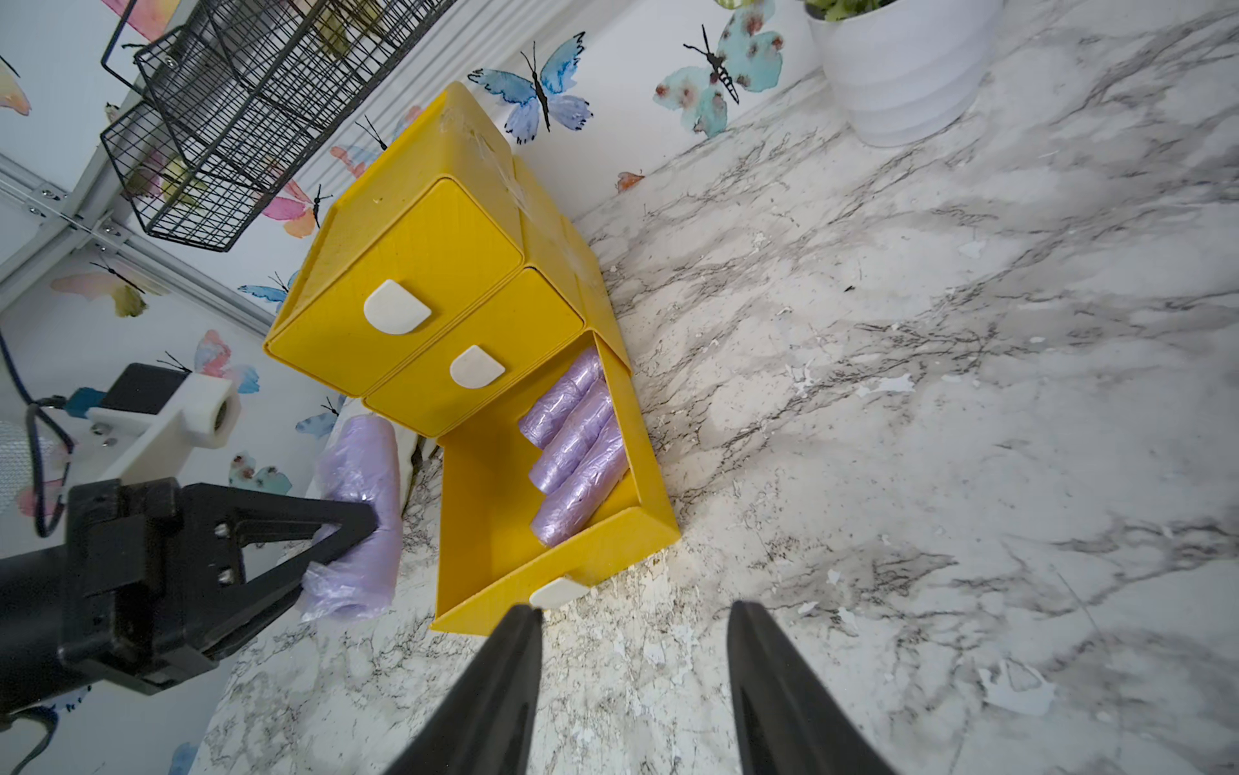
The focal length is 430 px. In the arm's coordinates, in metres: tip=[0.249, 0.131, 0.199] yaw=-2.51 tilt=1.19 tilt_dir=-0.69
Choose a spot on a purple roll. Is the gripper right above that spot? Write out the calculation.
Purple roll: at (574, 502)
Spot straight below the gripper: (823, 699)
Offset right in the image ≈ -0.144 m
Offset up in the image ≈ 0.120 m
Image right, in the arm's axes = (cos(yaw), sin(yaw)) = (cos(-2.51), sin(-2.51)) = (-0.807, -0.590)
Image up, in the arm's axes = (-sin(yaw), cos(yaw)) = (0.590, -0.807)
Move = offset right × image right + offset up × image up = -0.144 × (-0.807, -0.590) + 0.120 × (0.590, -0.807) = (0.187, -0.012) m
New position = tip + move = (0.249, 0.131) + (0.187, -0.012) = (0.436, 0.119) m
Distance to move = √(0.187² + (-0.012)²) = 0.187 m
Lined up (within 0.02 m)? 0.187 ≥ 0.02, so no
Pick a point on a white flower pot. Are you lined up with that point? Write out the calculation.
White flower pot: at (905, 57)
Spot straight below the gripper: (823, 699)
Offset right in the image ≈ 0.165 m
Offset up in the image ≈ 0.343 m
Image right, in the arm's axes = (cos(yaw), sin(yaw)) = (cos(-2.51), sin(-2.51)) = (-0.807, -0.590)
Image up, in the arm's axes = (-sin(yaw), cos(yaw)) = (0.590, -0.807)
Move = offset right × image right + offset up × image up = 0.165 × (-0.807, -0.590) + 0.343 × (0.590, -0.807) = (0.069, -0.374) m
New position = tip + move = (0.249, 0.131) + (0.069, -0.374) = (0.318, -0.243) m
Distance to move = √(0.069² + (-0.374)²) = 0.380 m
Lined up (within 0.02 m)? 0.380 ≥ 0.02, so no
